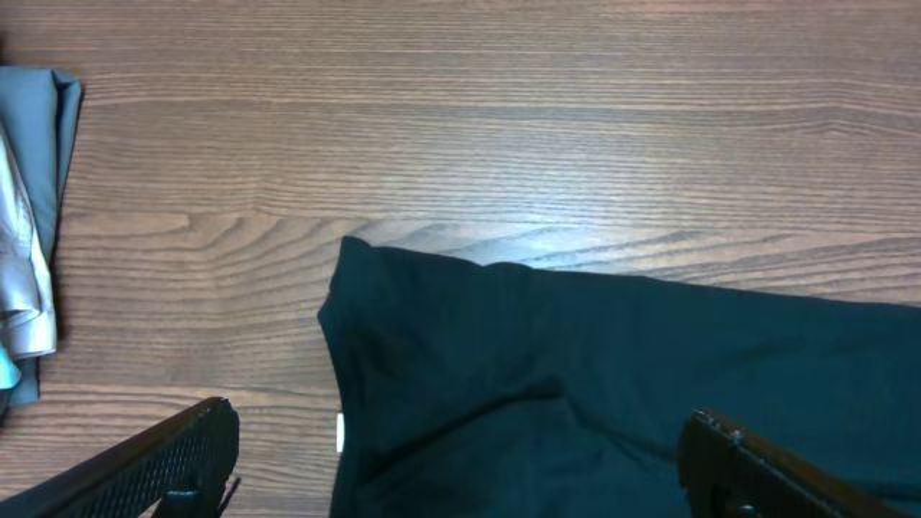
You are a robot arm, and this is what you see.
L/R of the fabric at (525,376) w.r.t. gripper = right
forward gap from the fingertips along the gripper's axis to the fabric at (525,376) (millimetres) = 183
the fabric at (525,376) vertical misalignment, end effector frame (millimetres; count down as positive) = 140
